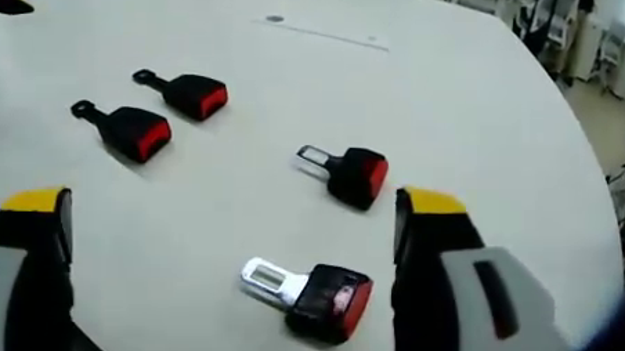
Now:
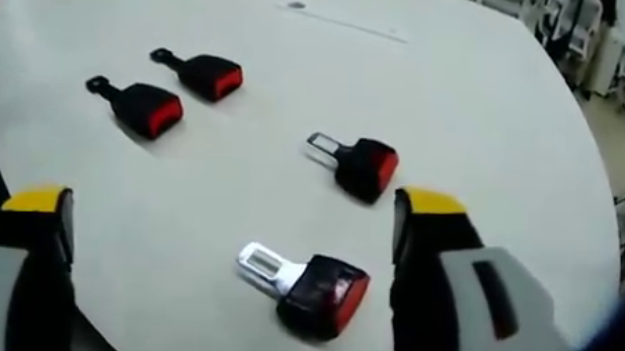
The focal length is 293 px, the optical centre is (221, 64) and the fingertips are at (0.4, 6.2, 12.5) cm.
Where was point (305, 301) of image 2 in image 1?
[312, 309]
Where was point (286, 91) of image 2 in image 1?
[271, 106]
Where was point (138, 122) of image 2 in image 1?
[127, 146]
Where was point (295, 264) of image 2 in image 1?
[298, 275]
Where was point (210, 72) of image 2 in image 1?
[195, 91]
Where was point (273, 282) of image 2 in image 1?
[278, 294]
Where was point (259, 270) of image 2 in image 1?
[263, 284]
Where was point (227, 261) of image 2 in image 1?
[229, 278]
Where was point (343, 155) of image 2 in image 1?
[334, 165]
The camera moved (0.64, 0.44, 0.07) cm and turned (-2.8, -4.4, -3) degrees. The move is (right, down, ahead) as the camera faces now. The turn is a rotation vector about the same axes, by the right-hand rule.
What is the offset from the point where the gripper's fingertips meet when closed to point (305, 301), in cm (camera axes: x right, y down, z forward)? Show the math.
In image 1: (312, 309)
Lens distortion: noticeable, but triangulation still works here
With the camera's turn undone = (312, 309) rotated by (2.8, 4.4, 3) degrees = (321, 296)
Parallax in x = 321 - 305 = 16 px
Pixels from centre = 321 - 221 = 100 px
Depth = (focal length * move right - pixels from centre * move ahead) / parallax = (293 * 0.64 - 100 * 0.07) / 16 = (187.52 - 7) / 16 = 180.52 / 16 = 11.3 cm
Right of the camera: about 4.5 cm
Down from the camera: about 12.7 cm
From the fingertips = (right, down, depth) - fingertips = (4.5, 12.7, 11.3) - (0.4, 6.2, 12.5) = (4.1, 6.5, -1.2) cm
Between the fingers? no
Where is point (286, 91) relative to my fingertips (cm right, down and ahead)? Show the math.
In image 1: (271, 106)
Lens distortion: small
With the camera's turn undone = (271, 106) rotated by (2.8, 4.4, 3) degrees = (292, 95)
Parallax in x = 292 - 286 = 6 px, too small to triangulate
Estimated depth: about 34.6 cm
Right of the camera: about 7.9 cm
Down from the camera: about 3.4 cm
From the fingertips = (right, down, depth) - fingertips = (7.9, 3.4, 34.6) - (0.4, 6.2, 12.5) = (7.5, -2.8, 22.1) cm
Between the fingers? no
